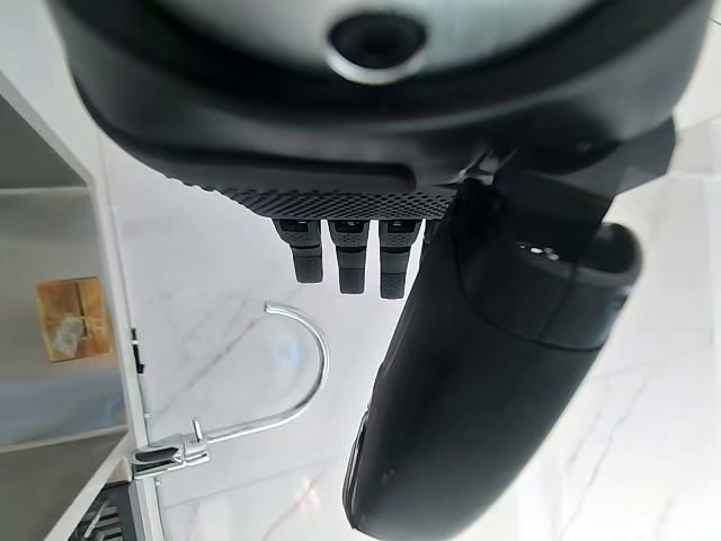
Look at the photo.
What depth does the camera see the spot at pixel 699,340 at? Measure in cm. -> About 93.8 cm.
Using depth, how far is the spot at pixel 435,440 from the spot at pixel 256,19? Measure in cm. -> About 7.8 cm.
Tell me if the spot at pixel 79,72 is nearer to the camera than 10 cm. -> Yes.
